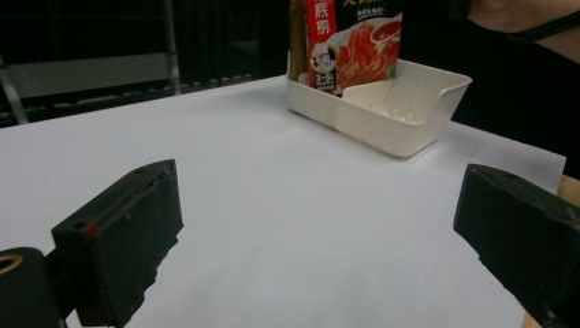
1. Give the 3D distance separating the spot at column 259, row 176 and the white plastic bin seen at column 402, row 126. (in centimetres)
17.6
2. Give the 3D distance separating the sauce packet seen at column 349, row 47 and the spot at column 326, row 305. (in centimetres)
34.2
3. Give the 3D distance separating the spot at column 501, row 28 and the spot at column 313, row 269. (in centimetres)
34.2
4. Give the 3D distance separating the spot at column 203, row 49 and the spot at column 305, row 234. (in centimetres)
237.7
